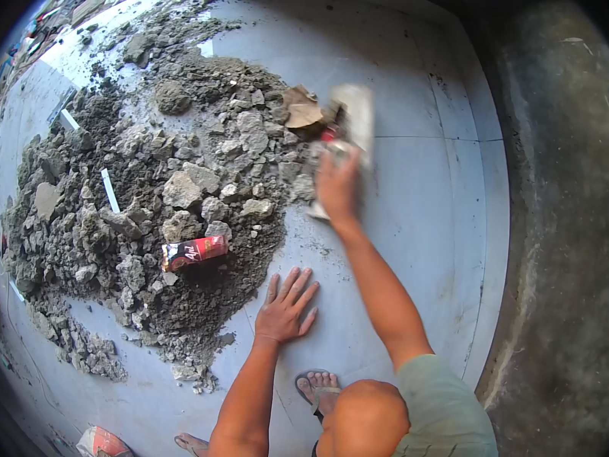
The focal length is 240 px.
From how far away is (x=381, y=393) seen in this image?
0.671ft

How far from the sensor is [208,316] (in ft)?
1.367

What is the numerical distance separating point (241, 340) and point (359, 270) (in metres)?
0.305

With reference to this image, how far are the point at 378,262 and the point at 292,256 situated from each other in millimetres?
185

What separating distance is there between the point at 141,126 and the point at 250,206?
0.913 feet

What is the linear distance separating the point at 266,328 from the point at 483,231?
2.468 feet

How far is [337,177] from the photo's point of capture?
359mm

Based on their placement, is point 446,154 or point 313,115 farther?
point 446,154

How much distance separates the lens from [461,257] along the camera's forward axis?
0.617 m

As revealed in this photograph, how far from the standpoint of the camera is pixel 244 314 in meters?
0.457

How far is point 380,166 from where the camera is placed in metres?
0.495

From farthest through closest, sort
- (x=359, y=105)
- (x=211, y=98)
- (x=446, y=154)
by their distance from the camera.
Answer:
1. (x=446, y=154)
2. (x=359, y=105)
3. (x=211, y=98)

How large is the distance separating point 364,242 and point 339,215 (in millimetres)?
56

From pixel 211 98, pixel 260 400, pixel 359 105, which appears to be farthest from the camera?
pixel 359 105

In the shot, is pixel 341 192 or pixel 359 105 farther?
pixel 359 105

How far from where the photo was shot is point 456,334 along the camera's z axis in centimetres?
68.4

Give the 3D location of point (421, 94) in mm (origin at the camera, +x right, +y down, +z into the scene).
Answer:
(318, -375, 510)

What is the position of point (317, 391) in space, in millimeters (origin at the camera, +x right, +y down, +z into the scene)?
(30, 404, 483)

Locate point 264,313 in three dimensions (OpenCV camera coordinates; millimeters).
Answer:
(-81, 170, 446)

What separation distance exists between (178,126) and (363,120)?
0.358m

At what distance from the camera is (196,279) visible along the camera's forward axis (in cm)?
39.6

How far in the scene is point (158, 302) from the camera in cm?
36.1
